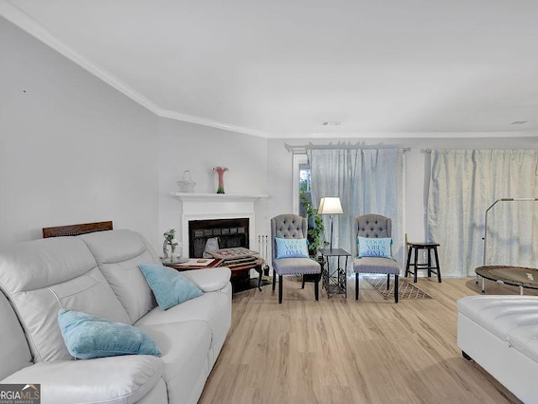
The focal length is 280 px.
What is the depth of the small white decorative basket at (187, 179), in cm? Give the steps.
Edges: (186, 169), (186, 192)
Actual size: about 32.4 cm
Size in the image = 192 - 169 = 23 px
Distance from the camera = focal length * actual size / size in the image = 280 * 32.4 / 23 = 394.4 cm
